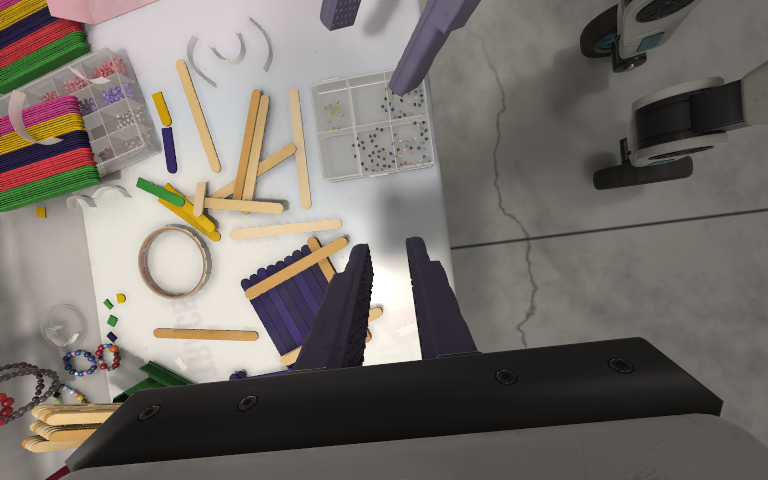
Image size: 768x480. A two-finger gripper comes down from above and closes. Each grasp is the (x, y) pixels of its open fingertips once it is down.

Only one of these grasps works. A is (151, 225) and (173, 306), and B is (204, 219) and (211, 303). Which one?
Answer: A

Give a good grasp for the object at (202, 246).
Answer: [[167, 218], [186, 305]]

